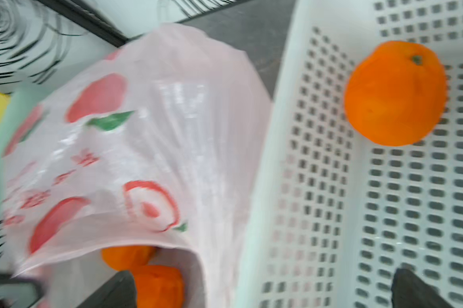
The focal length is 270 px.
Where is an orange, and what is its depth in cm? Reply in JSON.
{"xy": [396, 92], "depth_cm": 18.6}
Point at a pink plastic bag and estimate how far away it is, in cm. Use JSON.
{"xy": [131, 158], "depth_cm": 21.8}
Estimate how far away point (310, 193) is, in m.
0.219
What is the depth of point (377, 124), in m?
0.195
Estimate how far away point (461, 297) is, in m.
0.190
